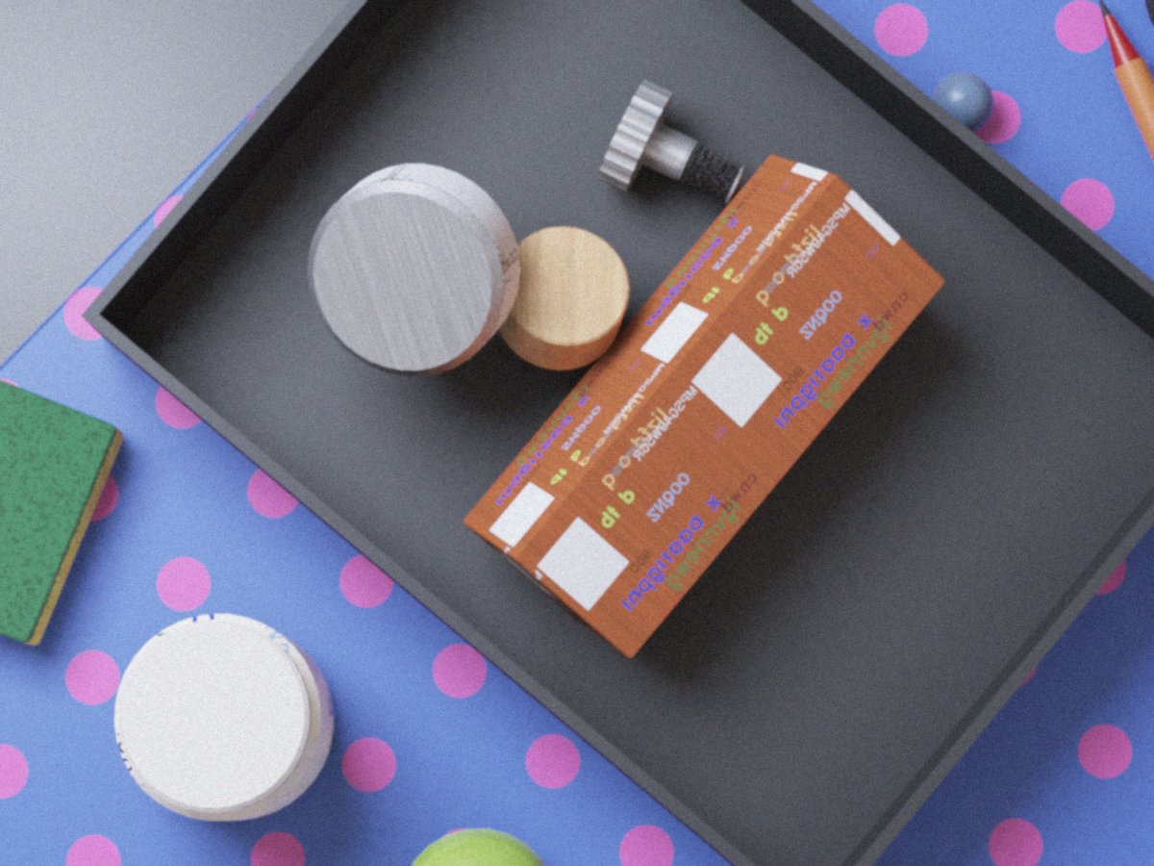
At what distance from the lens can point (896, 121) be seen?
5.338 feet

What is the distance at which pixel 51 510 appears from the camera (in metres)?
1.596

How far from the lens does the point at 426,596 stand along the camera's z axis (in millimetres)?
1548

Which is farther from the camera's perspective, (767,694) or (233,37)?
(233,37)

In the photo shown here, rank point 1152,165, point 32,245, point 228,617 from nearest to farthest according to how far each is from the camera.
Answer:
point 228,617
point 1152,165
point 32,245

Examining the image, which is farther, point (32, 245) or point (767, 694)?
point (32, 245)

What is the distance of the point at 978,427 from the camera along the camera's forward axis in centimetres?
162.7

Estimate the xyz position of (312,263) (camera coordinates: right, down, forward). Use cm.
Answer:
(-11.0, -7.1, 155.0)

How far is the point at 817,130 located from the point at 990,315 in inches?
4.38

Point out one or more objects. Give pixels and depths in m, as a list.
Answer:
- box [705,400]: 1.543 m
- ball [965,99]: 1.617 m

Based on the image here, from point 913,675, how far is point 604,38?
31.2 centimetres

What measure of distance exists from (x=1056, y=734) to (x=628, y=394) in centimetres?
24.6

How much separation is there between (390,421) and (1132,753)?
1.160ft

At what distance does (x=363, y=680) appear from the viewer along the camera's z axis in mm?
1620

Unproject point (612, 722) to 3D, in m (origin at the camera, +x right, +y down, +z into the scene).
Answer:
(0.015, 0.125, 1.615)

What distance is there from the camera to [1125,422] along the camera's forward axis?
162.7 centimetres

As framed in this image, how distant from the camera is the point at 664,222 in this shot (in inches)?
64.42

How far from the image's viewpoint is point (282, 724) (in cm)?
151.4
